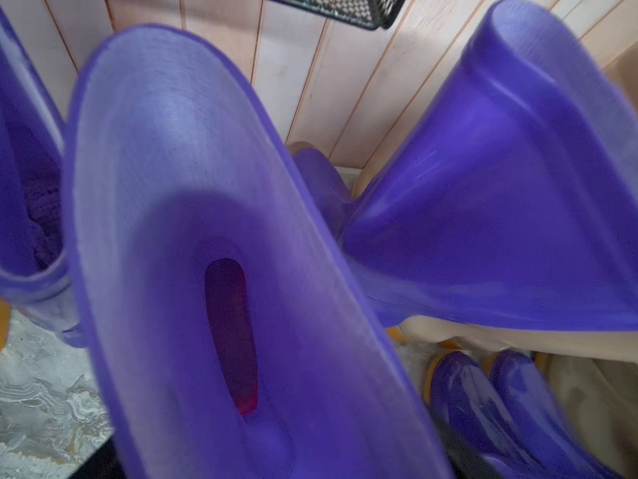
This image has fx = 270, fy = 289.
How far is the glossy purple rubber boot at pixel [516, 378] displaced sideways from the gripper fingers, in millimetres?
Looks like 281 millimetres to the right.

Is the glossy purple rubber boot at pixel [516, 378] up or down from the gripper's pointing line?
The gripper should go down.

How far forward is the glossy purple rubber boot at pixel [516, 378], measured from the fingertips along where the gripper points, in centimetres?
About 15.6 centimetres along the axis.

